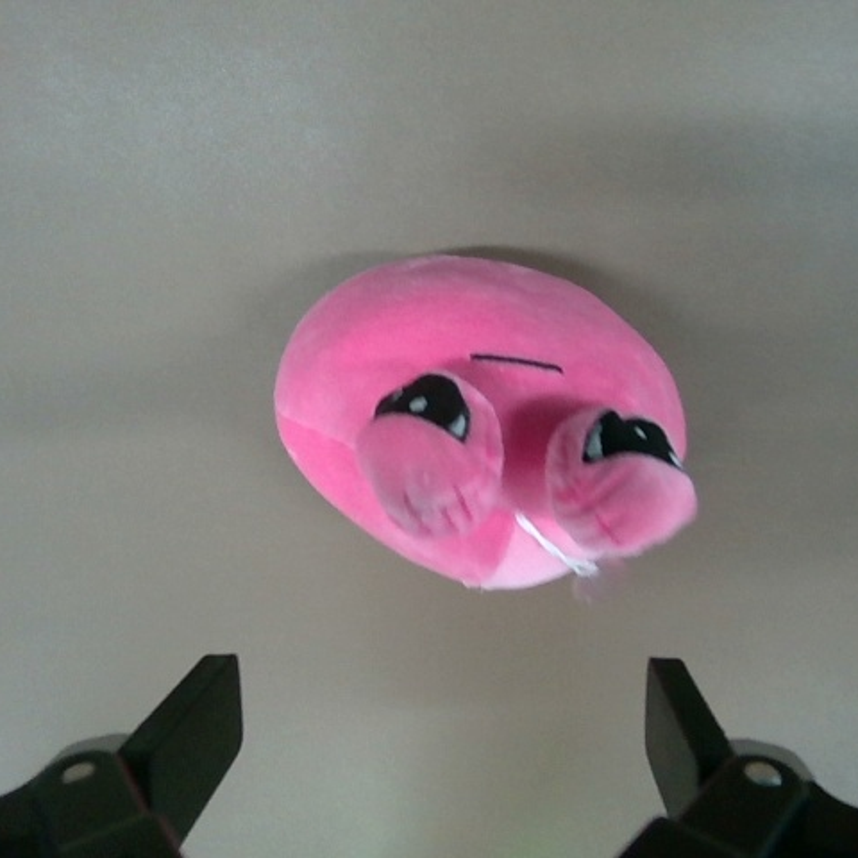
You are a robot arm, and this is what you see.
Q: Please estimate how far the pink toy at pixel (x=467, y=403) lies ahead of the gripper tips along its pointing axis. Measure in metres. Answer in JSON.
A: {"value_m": 0.069}
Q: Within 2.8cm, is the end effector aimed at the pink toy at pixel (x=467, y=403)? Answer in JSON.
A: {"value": false}
